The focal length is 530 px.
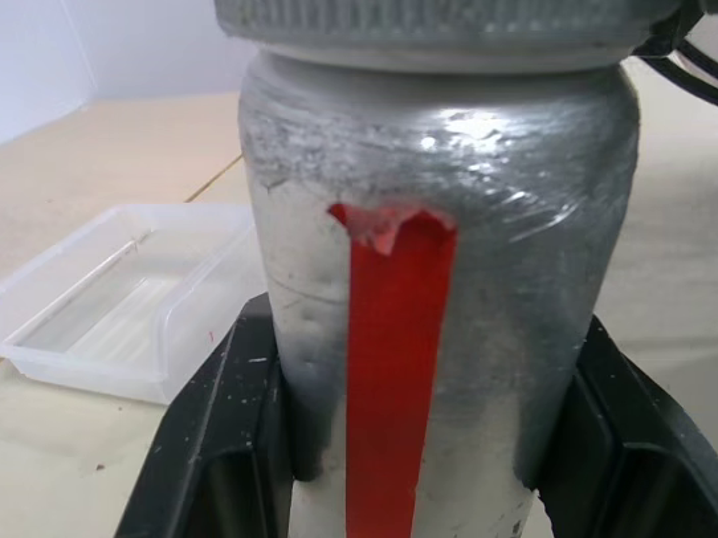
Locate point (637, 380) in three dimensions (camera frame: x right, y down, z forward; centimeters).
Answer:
(3.5, 1.4, 6.6)

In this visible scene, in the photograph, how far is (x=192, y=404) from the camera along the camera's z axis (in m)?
0.064

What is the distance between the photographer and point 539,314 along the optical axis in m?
0.058

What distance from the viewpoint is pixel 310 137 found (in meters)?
0.056

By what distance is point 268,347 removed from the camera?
7.1 cm

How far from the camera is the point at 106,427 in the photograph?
21.1 cm

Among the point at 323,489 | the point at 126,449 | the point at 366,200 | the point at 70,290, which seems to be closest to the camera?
the point at 366,200

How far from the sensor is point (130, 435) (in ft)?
0.672

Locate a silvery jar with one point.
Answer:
(439, 294)

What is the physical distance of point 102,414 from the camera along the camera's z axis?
21.8 cm

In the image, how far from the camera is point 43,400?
0.761 feet

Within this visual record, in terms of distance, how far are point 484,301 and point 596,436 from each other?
0.92 inches

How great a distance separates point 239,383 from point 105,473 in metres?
0.159

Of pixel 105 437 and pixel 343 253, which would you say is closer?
pixel 343 253

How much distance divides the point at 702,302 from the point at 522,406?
0.205 m

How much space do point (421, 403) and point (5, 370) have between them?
0.880ft

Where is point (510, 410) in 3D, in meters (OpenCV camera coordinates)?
(0.018, 0.017, 0.064)

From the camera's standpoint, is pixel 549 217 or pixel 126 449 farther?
pixel 126 449
